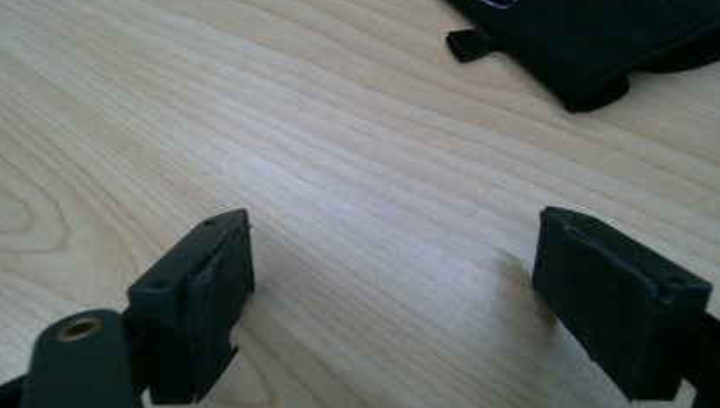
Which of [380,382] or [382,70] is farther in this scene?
[382,70]

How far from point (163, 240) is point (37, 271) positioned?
0.112ft

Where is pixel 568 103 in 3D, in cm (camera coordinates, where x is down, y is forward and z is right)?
(-3.5, 13.2, 7.3)

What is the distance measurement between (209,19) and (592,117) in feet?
0.513

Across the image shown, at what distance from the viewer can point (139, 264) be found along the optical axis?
0.348ft

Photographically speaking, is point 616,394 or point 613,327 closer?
point 613,327

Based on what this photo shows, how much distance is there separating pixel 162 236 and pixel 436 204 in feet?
0.269

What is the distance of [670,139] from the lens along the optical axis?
0.127 meters

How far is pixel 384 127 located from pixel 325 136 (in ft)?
0.067

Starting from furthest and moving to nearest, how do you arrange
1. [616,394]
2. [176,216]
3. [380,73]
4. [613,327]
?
[380,73]
[176,216]
[616,394]
[613,327]

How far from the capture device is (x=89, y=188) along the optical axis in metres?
0.118

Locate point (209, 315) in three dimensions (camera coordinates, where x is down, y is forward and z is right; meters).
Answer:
(0.018, 0.061, -0.024)

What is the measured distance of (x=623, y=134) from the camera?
0.422 feet

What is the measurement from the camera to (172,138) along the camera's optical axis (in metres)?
0.128

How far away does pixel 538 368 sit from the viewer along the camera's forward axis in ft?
0.305

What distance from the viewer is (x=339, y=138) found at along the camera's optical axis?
5.04 inches

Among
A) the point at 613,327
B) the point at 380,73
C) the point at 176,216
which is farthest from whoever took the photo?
the point at 380,73

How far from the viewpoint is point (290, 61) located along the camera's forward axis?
0.481ft

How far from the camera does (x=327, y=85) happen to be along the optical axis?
14.0 centimetres

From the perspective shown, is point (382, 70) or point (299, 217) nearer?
point (299, 217)

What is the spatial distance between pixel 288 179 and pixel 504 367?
3.16 inches

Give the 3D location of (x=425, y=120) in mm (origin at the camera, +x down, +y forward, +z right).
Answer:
(-29, 132, 23)

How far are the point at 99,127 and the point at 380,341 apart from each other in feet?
0.390
